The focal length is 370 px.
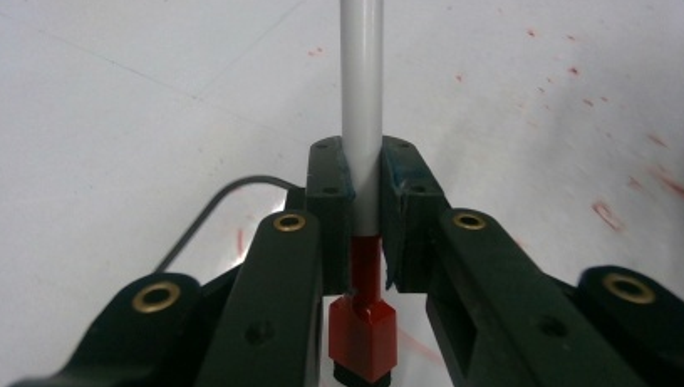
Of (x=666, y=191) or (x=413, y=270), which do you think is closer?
(x=413, y=270)

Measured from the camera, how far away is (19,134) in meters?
0.16

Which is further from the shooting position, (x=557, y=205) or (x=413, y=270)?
(x=557, y=205)

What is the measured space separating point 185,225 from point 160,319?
9.2 cm

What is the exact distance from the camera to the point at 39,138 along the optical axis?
0.514 feet

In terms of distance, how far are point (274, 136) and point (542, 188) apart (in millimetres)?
124

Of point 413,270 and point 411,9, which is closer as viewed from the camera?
point 413,270

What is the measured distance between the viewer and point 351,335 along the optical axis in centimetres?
9.2

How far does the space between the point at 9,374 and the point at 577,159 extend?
233 mm

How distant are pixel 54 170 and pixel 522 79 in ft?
0.77

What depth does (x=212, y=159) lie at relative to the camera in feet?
0.52

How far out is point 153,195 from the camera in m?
0.14

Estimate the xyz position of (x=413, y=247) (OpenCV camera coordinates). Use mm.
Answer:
(15, 11, 75)

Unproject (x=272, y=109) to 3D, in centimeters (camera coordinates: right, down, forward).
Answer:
(-3.4, -4.1, 17.8)

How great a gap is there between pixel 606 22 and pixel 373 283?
0.28m

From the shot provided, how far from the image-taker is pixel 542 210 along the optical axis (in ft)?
0.51

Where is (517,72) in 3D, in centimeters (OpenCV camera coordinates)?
(10.2, -7.0, 21.0)

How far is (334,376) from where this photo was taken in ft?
0.33

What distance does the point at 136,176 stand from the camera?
0.15 meters

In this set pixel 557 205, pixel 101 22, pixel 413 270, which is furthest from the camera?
pixel 101 22

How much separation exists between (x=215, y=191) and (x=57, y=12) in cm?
16.6

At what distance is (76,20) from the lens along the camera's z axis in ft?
0.68

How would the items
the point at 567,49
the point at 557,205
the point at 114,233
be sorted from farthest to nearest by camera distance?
the point at 567,49
the point at 557,205
the point at 114,233
